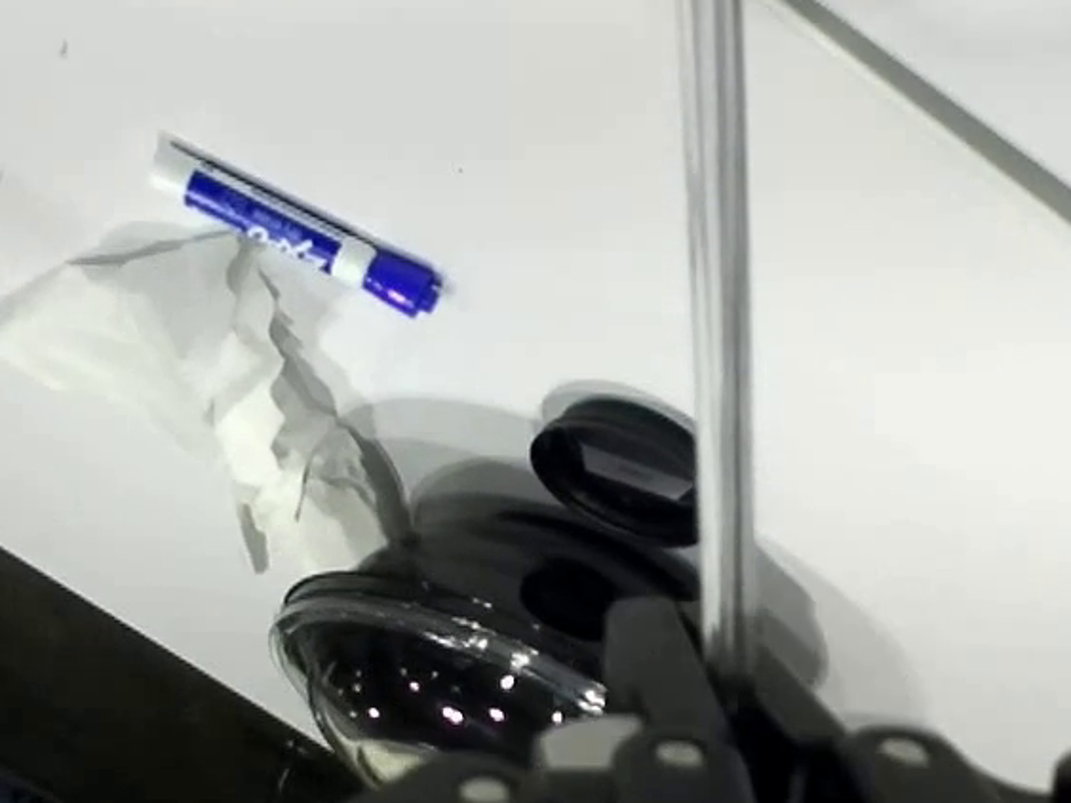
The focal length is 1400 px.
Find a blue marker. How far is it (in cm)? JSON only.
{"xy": [312, 238], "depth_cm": 53.2}
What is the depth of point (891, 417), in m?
0.481
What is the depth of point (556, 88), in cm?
42.2
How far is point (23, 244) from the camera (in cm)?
66.7
